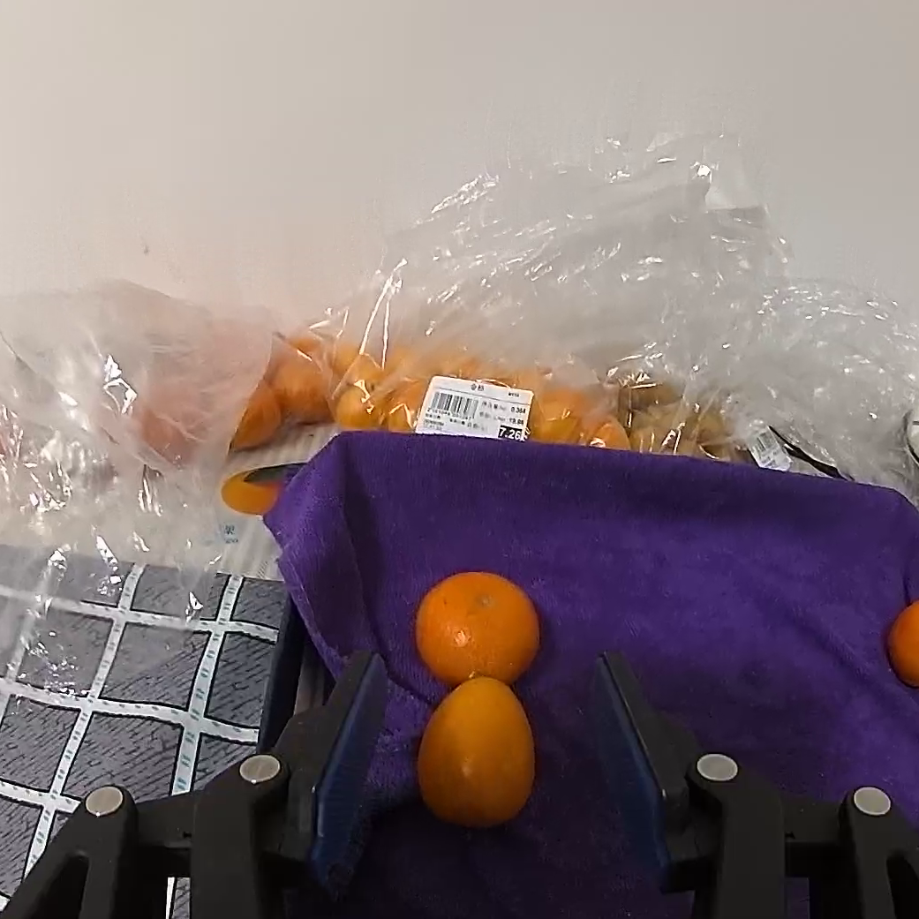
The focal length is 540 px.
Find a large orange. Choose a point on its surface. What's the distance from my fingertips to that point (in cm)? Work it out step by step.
Where the fingertips would meet: at (486, 668), depth ≈ 13.1 cm
Large orange: at (478, 624), depth ≈ 16.1 cm
Ahead = object depth - fingertip depth = 16.1 - 13.1 = 3.0 cm
Right of the fingertips ≈ -0.2 cm
Down from the fingertips ≈ -0.6 cm
Total distance = sqrt(ahead^2 + right^2 + down^2) = sqrt(3.0^2 + (-0.2)^2 + (-0.6)^2) = 3.1 cm
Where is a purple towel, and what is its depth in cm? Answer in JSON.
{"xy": [749, 592], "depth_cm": 22.7}
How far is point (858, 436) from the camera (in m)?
0.342
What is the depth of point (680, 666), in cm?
19.1
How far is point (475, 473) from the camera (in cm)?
23.1
